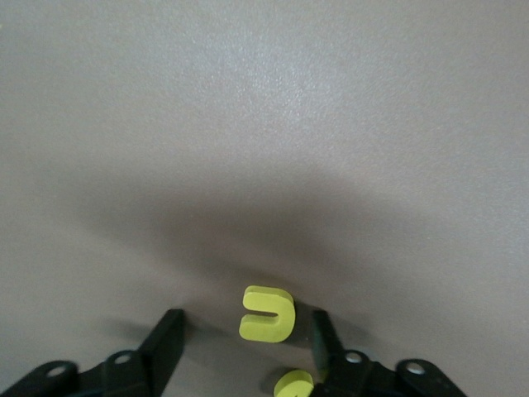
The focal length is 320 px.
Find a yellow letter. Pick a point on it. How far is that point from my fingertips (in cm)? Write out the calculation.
Where the fingertips would meet: at (246, 323), depth ≈ 16.4 cm
Yellow letter: at (258, 327), depth ≈ 14.5 cm
Forward = object depth - fingertip depth = 14.5 - 16.4 = -1.9 cm
Right of the fingertips ≈ 0.6 cm
Down from the fingertips ≈ -0.6 cm
Distance = √(forward² + right² + down²) = √((-1.9)² + 0.6² + (-0.6)²) = 2.1 cm
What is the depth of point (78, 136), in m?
0.136
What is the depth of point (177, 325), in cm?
14.7
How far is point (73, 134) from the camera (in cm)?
13.6
